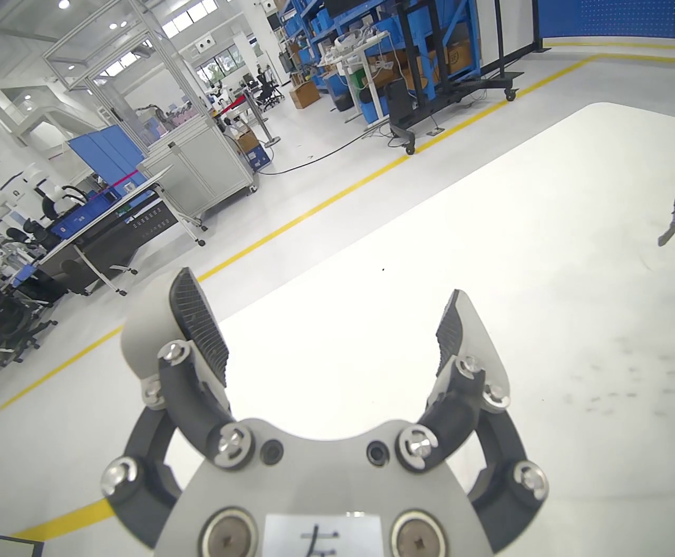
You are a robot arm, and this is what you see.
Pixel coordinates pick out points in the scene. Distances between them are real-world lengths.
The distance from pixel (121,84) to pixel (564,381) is 3.88 m.
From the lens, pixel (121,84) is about 2.42 m away.
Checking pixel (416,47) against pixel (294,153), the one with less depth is pixel (416,47).
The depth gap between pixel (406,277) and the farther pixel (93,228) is 2.04 m.
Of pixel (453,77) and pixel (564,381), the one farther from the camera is pixel (453,77).
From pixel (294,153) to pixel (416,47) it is 1.82 m.
